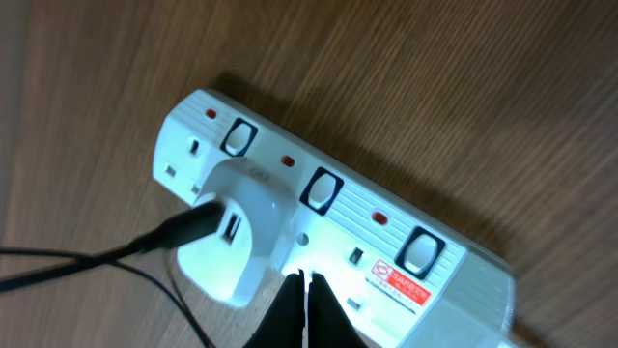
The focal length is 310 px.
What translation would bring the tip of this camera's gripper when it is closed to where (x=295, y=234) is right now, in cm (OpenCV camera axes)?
(-0.5, -0.4, 6.4)

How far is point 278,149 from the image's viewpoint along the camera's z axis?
0.165m

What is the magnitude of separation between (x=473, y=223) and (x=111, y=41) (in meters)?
0.267

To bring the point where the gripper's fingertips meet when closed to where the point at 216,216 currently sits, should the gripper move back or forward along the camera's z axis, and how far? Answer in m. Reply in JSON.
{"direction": "forward", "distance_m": 0.039}

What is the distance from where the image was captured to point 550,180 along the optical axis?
0.444ft

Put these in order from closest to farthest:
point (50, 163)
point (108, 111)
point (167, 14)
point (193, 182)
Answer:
1. point (193, 182)
2. point (167, 14)
3. point (108, 111)
4. point (50, 163)

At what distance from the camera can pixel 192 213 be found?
0.418ft

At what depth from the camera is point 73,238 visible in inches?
11.43

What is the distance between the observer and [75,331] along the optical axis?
12.47 inches

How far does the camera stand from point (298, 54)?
17.2cm

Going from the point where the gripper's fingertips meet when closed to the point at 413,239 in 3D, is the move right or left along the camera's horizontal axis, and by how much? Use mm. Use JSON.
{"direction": "right", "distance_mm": 50}

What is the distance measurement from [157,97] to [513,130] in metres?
0.215

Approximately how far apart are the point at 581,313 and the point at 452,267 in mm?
62

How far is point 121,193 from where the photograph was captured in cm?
25.2

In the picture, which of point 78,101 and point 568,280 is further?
point 78,101

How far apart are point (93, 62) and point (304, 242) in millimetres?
218

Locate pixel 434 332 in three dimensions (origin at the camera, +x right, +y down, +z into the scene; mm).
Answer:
(58, 72, 140)

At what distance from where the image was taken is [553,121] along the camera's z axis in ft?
0.431

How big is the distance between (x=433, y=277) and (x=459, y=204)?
0.126 ft

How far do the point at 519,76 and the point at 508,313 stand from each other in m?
0.102

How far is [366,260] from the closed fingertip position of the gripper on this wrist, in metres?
0.062

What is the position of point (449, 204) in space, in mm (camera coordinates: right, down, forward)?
(71, 15, 154)

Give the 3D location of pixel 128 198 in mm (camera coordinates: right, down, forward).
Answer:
(-141, 20, 249)

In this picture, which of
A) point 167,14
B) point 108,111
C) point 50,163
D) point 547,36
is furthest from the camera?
point 50,163

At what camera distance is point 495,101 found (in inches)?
5.47

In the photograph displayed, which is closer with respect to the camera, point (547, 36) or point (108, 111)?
point (547, 36)

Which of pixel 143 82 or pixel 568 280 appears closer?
pixel 568 280
